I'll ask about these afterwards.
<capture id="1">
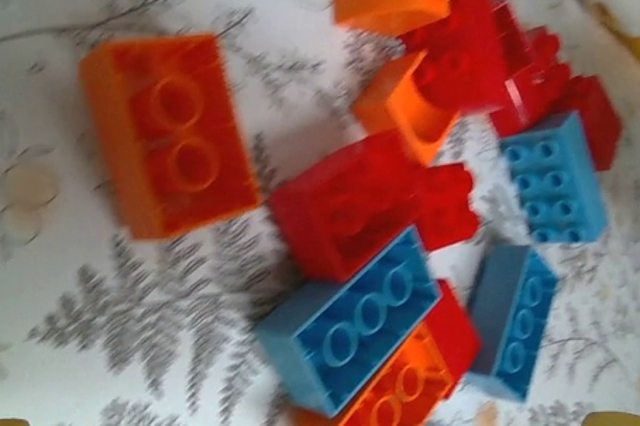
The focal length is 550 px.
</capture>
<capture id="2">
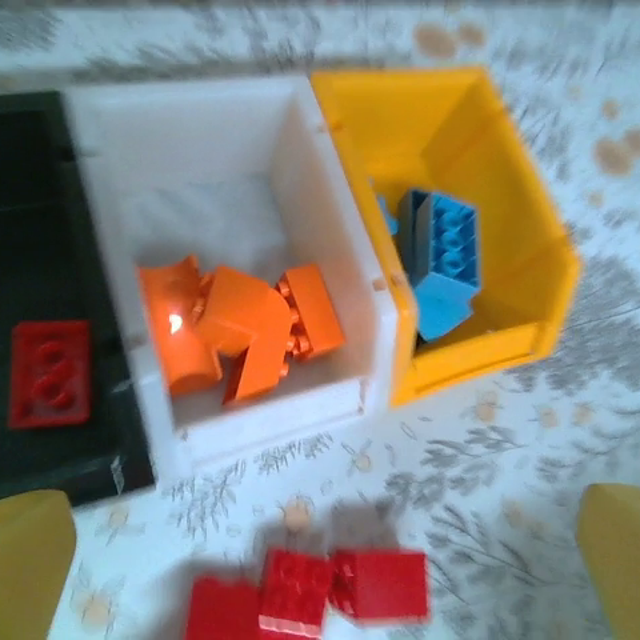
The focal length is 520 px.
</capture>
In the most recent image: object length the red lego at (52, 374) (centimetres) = 5
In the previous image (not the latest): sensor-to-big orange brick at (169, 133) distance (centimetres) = 14
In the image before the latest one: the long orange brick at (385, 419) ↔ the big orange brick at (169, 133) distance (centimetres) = 12
